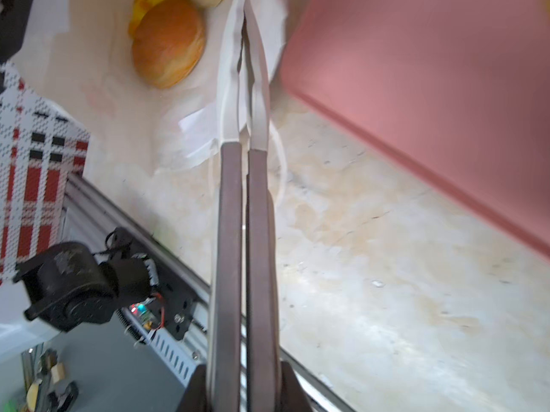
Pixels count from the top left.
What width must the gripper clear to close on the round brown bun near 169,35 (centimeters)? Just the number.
9.0
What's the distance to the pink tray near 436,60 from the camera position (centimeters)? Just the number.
21.3
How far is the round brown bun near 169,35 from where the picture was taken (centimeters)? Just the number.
29.6
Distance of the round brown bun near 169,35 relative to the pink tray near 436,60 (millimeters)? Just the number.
243
